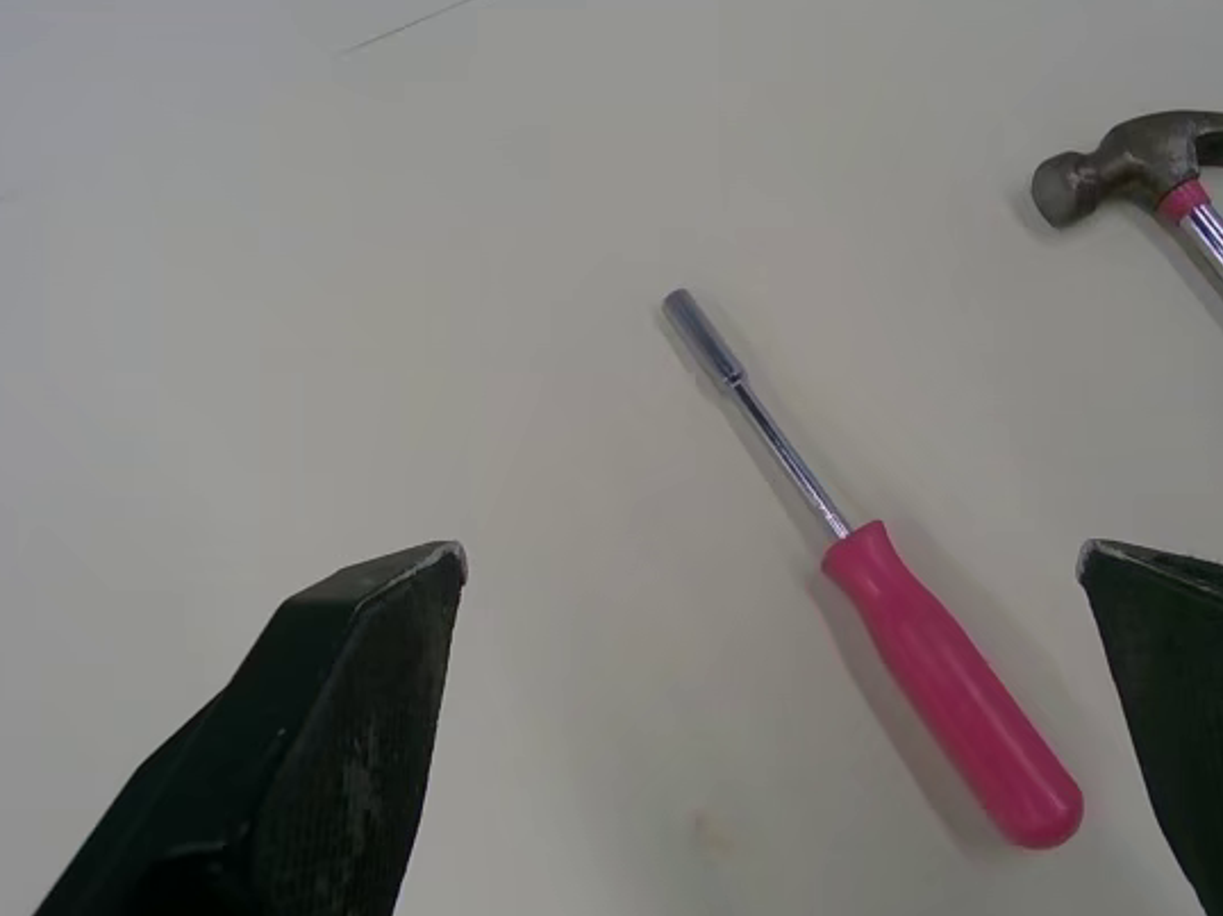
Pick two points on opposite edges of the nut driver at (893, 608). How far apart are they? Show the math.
Physical size: about 17.2 cm
Opposite edges: (669, 294), (1060, 841)
Size in the image = sqrt((1060 - 669)^2 + (841 - 294)^2) = 672 px
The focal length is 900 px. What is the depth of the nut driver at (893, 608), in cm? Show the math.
Depth = focal length * physical size / size in the image = 900 * 17.2 / 672 = 23.0 cm
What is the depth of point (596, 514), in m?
0.243
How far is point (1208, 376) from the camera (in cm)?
25.6
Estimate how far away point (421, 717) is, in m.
0.086
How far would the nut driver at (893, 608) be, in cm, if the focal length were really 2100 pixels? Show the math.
Depth = focal length * physical size / size in the image = 2100 * 17.2 / 672 = 53.8 cm
